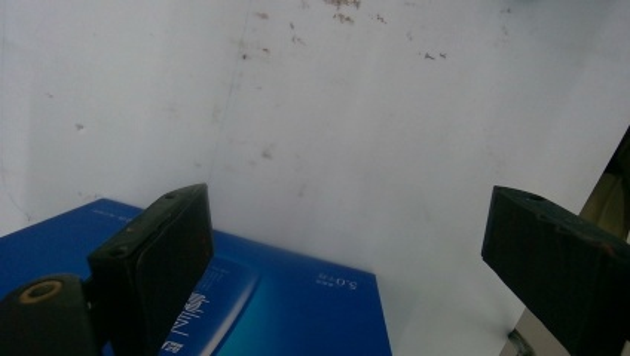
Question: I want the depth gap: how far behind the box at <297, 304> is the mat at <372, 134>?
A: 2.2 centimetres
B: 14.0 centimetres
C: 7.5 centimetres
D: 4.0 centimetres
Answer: D

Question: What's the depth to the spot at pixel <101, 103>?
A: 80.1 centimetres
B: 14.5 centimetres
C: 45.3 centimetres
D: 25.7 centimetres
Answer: D

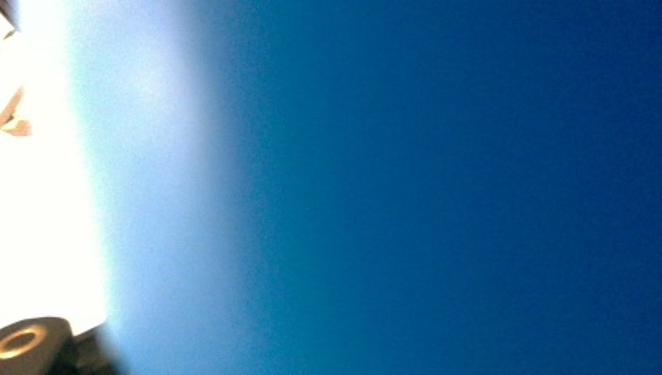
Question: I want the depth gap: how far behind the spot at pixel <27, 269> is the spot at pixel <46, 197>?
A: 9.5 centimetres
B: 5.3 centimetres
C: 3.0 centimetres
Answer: B

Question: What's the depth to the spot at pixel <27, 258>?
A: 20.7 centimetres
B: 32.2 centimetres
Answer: B

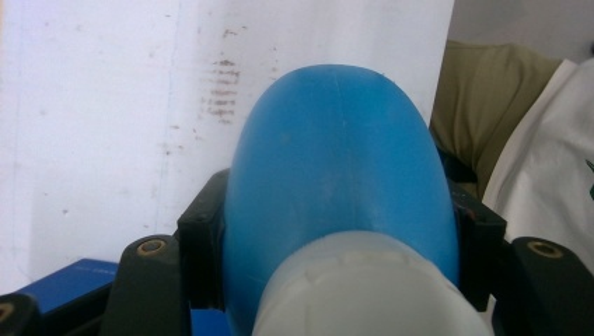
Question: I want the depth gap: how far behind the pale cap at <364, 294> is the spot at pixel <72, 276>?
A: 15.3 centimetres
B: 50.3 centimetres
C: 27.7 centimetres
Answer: C

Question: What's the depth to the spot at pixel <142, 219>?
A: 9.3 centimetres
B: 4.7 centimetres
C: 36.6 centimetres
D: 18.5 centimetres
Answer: C

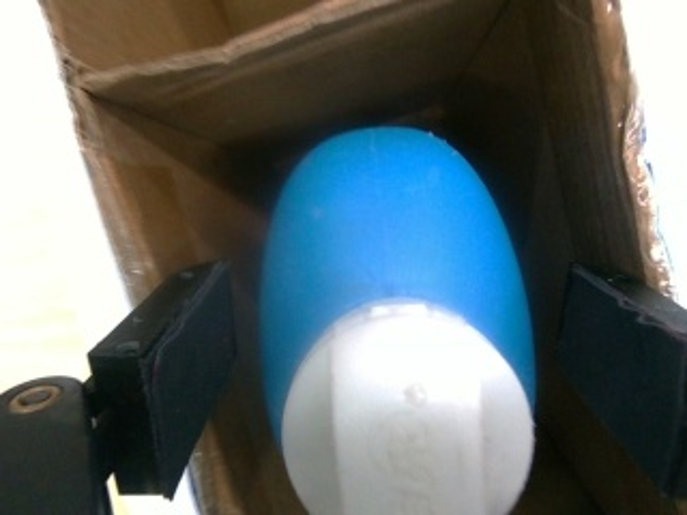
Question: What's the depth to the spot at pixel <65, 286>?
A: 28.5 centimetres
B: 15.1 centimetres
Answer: A

